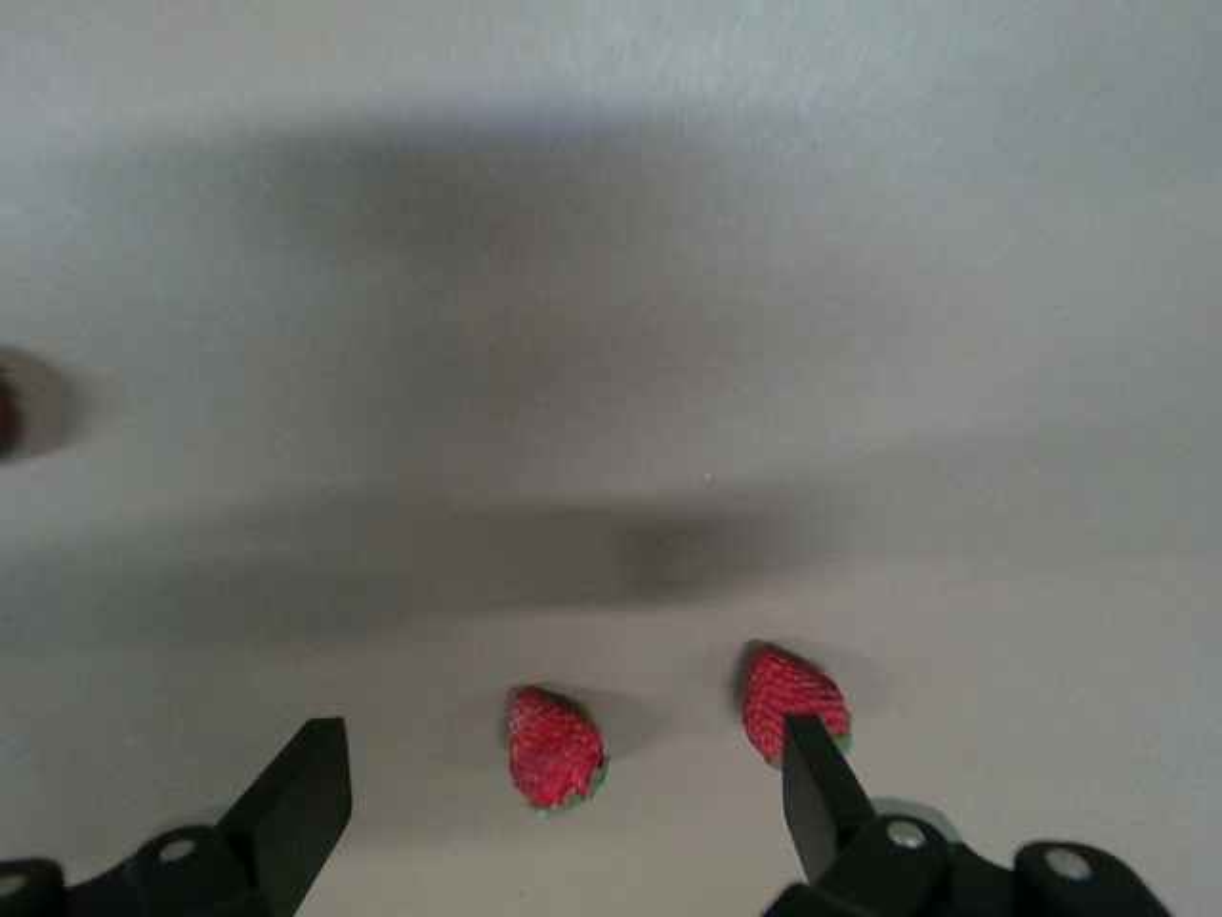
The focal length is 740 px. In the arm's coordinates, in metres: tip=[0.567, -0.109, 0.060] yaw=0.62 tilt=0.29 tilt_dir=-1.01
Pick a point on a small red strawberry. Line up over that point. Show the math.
Small red strawberry: pixel (558, 759)
Spot straight below the gripper: (580, 576)
Gap right in the image ≈ -0.007 m
Gap up in the image ≈ -0.051 m
Image right, in the arm's axes = (cos(yaw), sin(yaw)) = (cos(0.62), sin(0.62)) = (0.814, 0.581)
Image up, in the arm's axes = (-sin(yaw), cos(yaw)) = (-0.581, 0.814)
Move = gap right × image right + gap up × image up = -0.007 × (0.814, 0.581) + (-0.051) × (-0.581, 0.814) = (0.024, -0.046) m
Goal = tip + move = (0.567, -0.109) + (0.024, -0.046) = (0.591, -0.155) m
Length of the move = √(0.024² + (-0.046)²) = 0.052 m
Lined up to begin with (within 0.02 m)? 0.052 ≥ 0.02, so no
